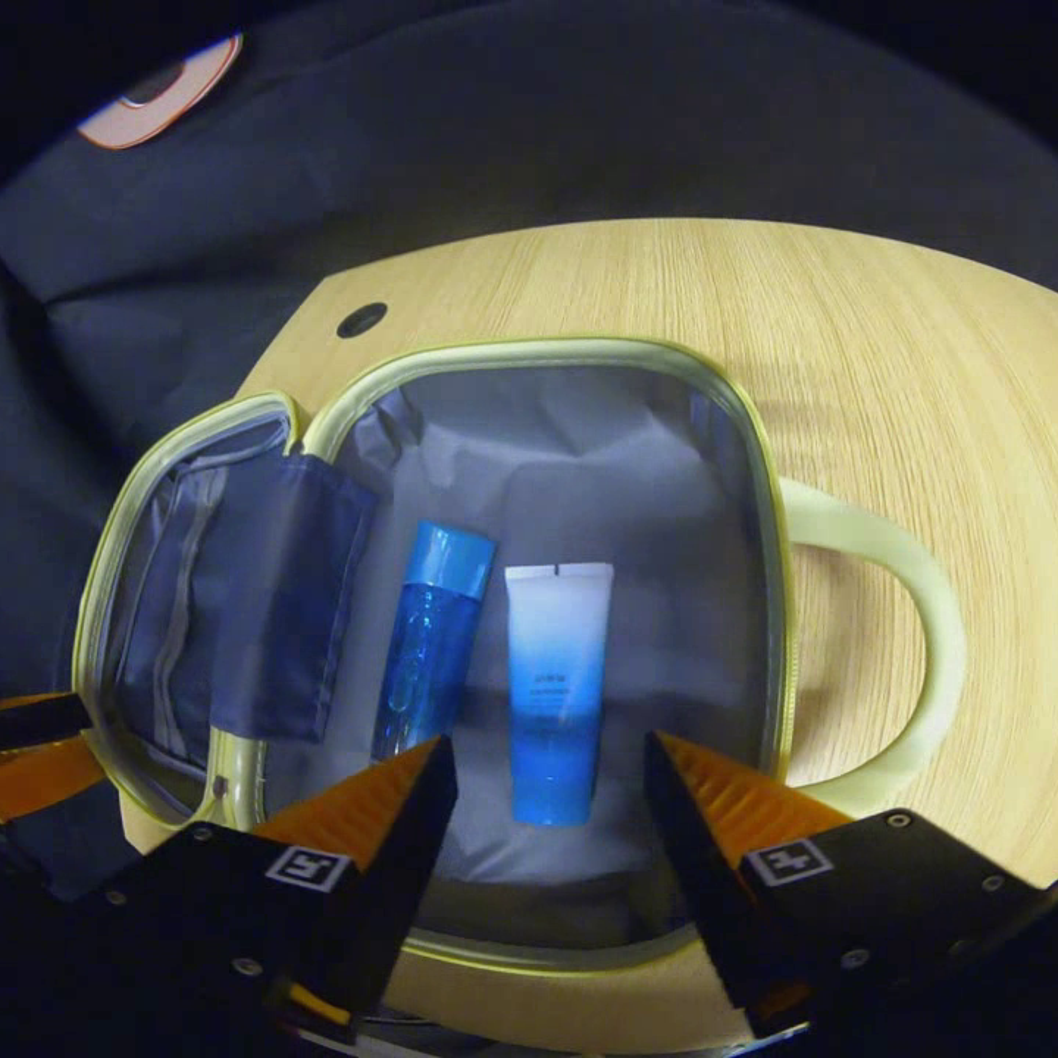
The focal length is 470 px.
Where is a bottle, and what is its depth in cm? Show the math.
Pixel: (429, 639)
Opposite edges: (392, 637), (469, 655)
Span in the image = √((469 - 392)² + (655 - 637)²) = 79 px
Physical span ≈ 3.7 cm
Distance = focal length · physical span / span in the image = 470 · 3.7 / 79 = 22.0 cm
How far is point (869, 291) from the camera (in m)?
0.242
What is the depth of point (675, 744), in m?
0.135
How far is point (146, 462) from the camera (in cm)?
27.8
